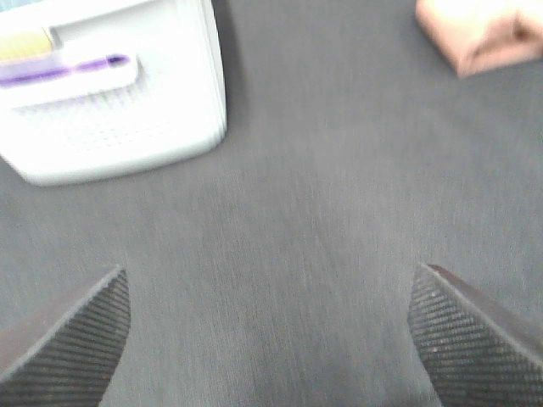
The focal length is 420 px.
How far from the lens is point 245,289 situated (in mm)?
378

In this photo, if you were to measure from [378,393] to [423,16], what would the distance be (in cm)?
44.1

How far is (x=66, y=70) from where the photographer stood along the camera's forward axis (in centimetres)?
32.2

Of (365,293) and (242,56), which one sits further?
(242,56)

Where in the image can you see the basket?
(119,94)

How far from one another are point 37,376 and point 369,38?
570 mm

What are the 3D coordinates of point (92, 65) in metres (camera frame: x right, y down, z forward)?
(-0.136, -0.092, 0.325)

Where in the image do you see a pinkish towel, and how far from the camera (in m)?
[484, 33], 0.482 m

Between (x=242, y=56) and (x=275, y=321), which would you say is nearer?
(x=275, y=321)

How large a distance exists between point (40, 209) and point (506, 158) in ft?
1.613

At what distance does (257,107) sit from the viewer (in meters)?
0.511

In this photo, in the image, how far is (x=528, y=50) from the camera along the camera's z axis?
50.5cm

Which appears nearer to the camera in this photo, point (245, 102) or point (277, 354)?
point (277, 354)

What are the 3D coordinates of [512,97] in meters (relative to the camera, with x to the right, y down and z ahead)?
(0.275, -0.100, 0.481)

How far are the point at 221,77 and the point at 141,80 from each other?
0.104 metres

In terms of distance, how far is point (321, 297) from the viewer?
0.367 meters

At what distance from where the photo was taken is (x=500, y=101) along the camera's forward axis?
47.8cm

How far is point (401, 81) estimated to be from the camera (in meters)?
0.513

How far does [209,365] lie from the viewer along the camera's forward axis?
0.342m
